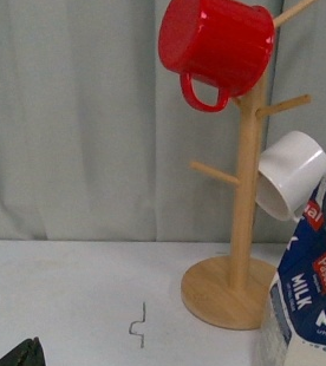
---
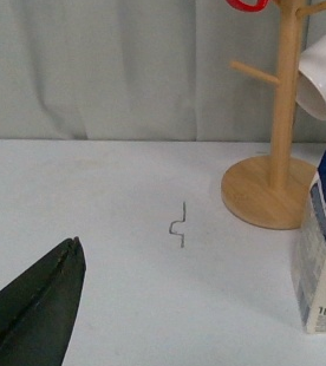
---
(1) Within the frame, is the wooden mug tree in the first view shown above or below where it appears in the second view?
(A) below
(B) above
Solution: (A)
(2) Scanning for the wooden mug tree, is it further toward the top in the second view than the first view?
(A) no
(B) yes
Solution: (B)
